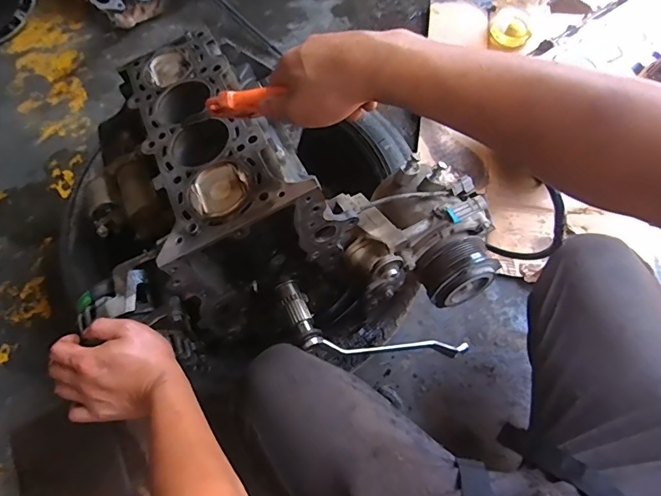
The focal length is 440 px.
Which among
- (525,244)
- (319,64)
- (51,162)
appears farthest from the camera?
(51,162)

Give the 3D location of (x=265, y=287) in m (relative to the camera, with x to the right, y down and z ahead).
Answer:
(-0.092, 0.058, 0.624)

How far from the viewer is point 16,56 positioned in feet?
3.66

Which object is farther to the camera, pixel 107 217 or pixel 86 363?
pixel 107 217

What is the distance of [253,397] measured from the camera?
0.54 m

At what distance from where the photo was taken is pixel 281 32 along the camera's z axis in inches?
45.61

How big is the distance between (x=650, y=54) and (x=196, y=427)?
1038 millimetres

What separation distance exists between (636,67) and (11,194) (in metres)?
1.26

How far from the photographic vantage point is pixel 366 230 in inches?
23.42

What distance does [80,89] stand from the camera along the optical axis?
1.07m

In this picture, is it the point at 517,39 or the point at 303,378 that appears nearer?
the point at 303,378

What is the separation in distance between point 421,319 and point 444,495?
40.9 cm

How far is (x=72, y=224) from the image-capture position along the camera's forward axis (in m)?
0.74

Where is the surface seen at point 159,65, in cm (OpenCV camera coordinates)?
(-23.7, -25.2, 62.9)

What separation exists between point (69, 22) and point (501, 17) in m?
1.09

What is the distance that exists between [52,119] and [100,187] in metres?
0.45

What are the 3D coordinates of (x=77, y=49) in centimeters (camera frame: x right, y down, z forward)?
(-62.6, -49.0, 112.8)

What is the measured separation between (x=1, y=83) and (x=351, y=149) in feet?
2.86

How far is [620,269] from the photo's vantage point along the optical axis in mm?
563

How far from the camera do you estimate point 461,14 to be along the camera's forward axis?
3.721 ft

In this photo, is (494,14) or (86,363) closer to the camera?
(86,363)

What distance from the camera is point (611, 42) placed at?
0.86 meters

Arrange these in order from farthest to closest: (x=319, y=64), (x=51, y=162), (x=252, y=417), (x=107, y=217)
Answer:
(x=51, y=162)
(x=107, y=217)
(x=252, y=417)
(x=319, y=64)
